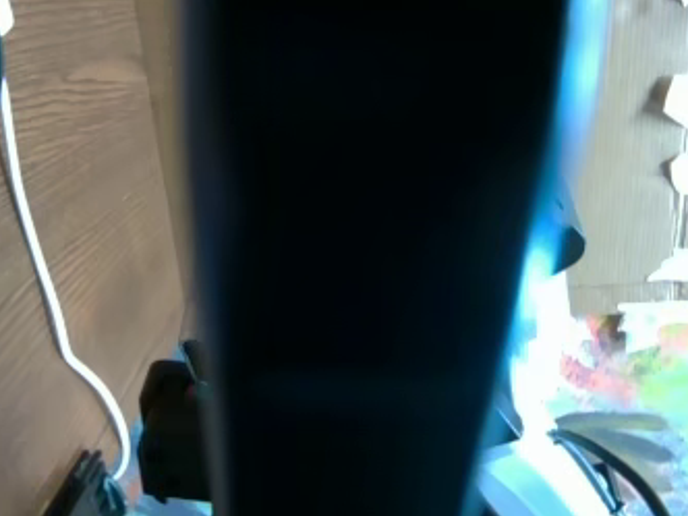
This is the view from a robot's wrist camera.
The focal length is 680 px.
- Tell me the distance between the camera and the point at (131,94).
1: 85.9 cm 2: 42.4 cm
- 1
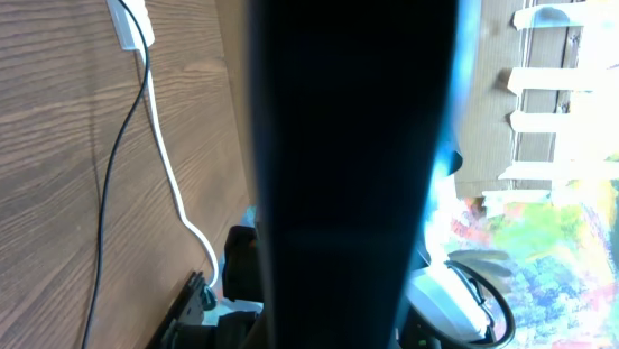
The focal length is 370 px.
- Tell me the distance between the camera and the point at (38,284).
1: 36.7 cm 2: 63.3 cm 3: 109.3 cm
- 1
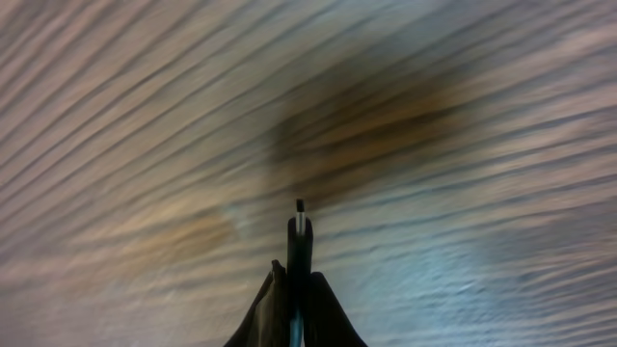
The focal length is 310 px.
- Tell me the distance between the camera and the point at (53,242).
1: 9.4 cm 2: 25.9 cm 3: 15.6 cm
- 3
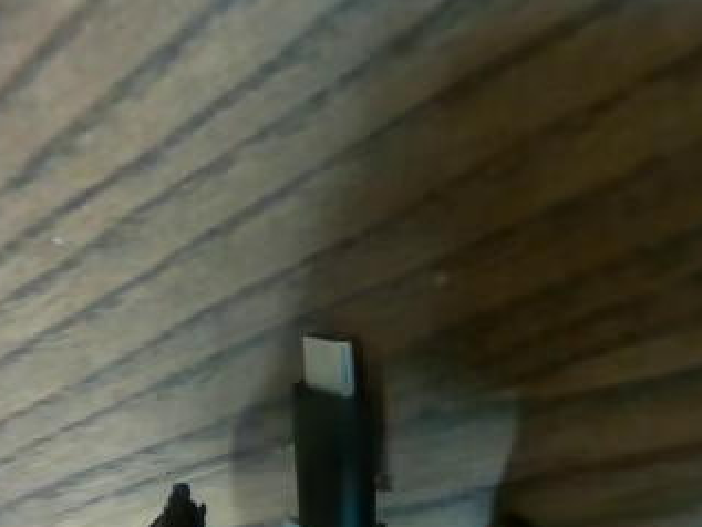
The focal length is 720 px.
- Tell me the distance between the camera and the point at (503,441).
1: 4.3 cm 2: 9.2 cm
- 2
